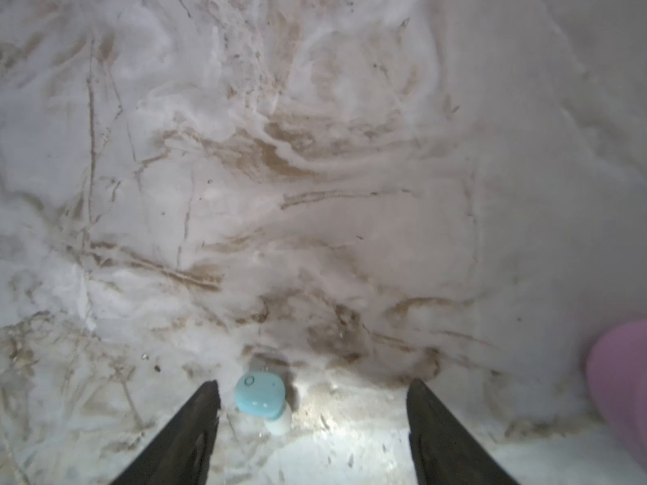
Question: Depth to the point at (628, 435), please. [cm] Round it. Don't use digits.
Answer: eight centimetres

Question: Between the point at (546, 327) and the point at (172, 307), which is at greater depth?
Answer: the point at (172, 307)

Question: Say the depth of the point at (185, 174). [cm] Round it. Don't use digits.
Answer: thirteen centimetres

Question: ok so the point at (89, 62) and the point at (344, 241), which one is further away from the camera in this shot
Answer: the point at (89, 62)

Question: how far apart the point at (197, 17) and the point at (185, 174)
[cm] Round it. Don't use digits.
Answer: seven centimetres

Question: How far from the camera would you say the point at (197, 17) is? [cm] Round it. Don't use digits.
Answer: twelve centimetres

